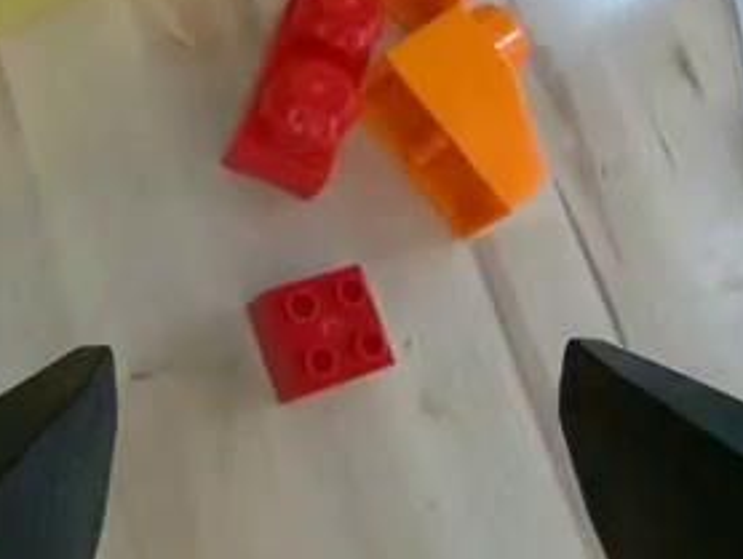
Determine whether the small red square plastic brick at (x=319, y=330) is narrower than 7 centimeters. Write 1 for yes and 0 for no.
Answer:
1
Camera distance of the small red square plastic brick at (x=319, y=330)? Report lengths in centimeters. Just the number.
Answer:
24.6
